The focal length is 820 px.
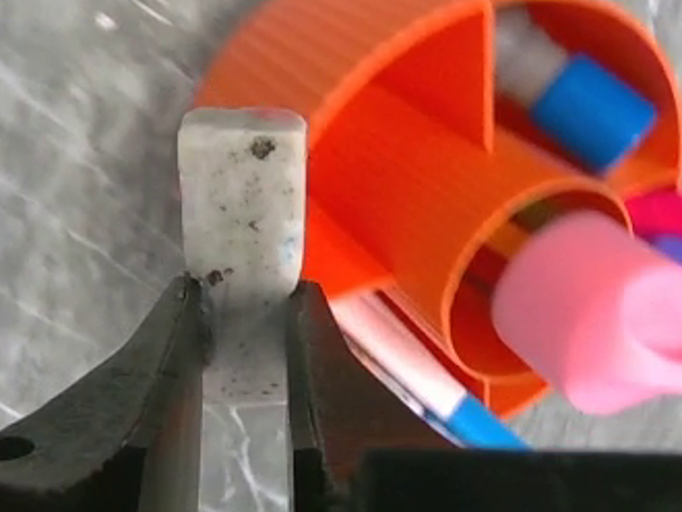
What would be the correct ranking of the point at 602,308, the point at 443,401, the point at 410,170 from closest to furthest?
the point at 602,308 < the point at 410,170 < the point at 443,401

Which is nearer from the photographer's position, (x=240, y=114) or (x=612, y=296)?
(x=240, y=114)

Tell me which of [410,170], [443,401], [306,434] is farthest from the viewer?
[443,401]

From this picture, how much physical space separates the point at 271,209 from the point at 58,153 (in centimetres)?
16.9

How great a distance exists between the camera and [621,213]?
221 mm

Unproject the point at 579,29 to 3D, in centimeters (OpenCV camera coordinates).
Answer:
(7.2, -6.9, 24.7)

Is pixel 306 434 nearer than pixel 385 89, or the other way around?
pixel 306 434

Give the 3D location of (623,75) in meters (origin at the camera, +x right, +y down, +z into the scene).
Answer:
(0.087, -0.056, 0.256)

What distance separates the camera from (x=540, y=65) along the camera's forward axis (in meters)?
0.256

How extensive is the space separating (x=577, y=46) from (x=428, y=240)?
0.297 ft

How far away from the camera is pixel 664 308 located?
7.69 inches

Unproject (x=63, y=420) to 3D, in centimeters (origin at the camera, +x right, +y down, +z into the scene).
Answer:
(-2.9, 1.7, 8.3)

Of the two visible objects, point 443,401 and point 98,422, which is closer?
point 98,422

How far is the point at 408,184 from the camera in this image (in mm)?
231

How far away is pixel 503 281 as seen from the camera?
0.681 ft

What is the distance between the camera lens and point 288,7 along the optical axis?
23.9 cm

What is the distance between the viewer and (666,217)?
0.251 m

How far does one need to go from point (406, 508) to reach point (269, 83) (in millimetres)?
195

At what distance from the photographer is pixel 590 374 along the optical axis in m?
0.191

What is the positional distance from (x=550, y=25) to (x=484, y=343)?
102mm

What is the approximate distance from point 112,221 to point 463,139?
13.7 cm

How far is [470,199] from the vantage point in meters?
0.213

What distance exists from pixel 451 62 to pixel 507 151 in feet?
0.094
